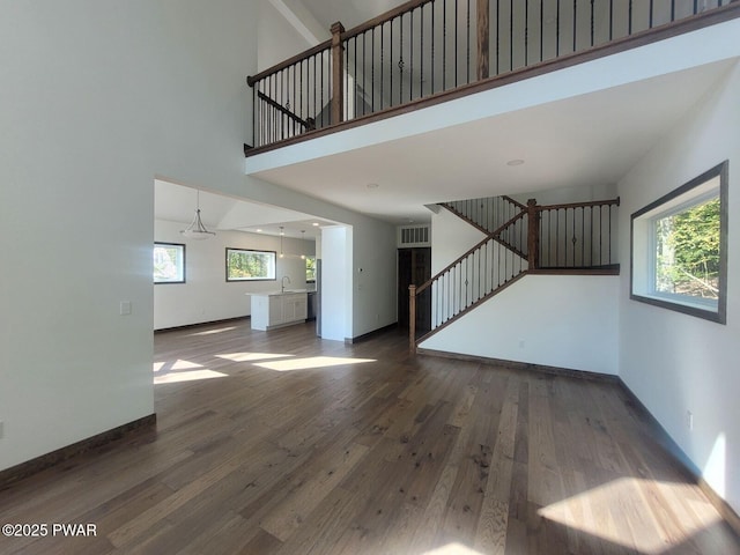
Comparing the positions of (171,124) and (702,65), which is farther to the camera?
(171,124)

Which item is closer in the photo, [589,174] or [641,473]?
[641,473]

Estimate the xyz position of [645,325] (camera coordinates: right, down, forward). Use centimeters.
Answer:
(278, 48, 300)

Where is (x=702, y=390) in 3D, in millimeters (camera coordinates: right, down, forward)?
(2282, 774, 2043)

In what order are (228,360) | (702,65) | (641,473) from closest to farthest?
1. (702,65)
2. (641,473)
3. (228,360)

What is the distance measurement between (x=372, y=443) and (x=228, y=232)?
25.1 feet

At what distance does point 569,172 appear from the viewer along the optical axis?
354 centimetres

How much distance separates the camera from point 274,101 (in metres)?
4.24

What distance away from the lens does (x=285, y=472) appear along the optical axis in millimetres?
2139

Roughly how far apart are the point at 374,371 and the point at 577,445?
2487mm

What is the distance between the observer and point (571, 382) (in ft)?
12.9

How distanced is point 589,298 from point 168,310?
8346mm

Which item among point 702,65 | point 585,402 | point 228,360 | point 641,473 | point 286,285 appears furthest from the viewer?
point 286,285

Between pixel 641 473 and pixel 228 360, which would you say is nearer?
pixel 641 473

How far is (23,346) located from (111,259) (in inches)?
31.9

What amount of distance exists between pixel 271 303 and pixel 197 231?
2.42 meters

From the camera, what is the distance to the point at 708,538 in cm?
161

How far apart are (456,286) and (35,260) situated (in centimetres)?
587

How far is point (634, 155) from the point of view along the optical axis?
9.91 ft

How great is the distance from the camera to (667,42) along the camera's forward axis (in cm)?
179

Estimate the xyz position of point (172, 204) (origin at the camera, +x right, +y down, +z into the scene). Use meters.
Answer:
(-4.26, -1.59, 6.43)

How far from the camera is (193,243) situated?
763cm

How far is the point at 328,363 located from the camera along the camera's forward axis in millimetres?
4719
